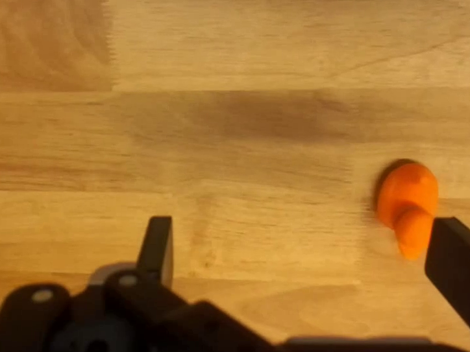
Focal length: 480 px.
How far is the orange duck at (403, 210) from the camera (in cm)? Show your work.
Physical size ≈ 5.2 cm
Edge pixels: (396, 240), (416, 162)
Apparent size = √((416 − 396)² + (240 − 162)²) = 81 px
Depth = focal length × physical size ÷ apparent size = 480 × 5.2 ÷ 81 = 30.8 cm
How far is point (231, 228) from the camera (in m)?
0.354
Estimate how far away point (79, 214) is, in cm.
36.7
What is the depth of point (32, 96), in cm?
32.8
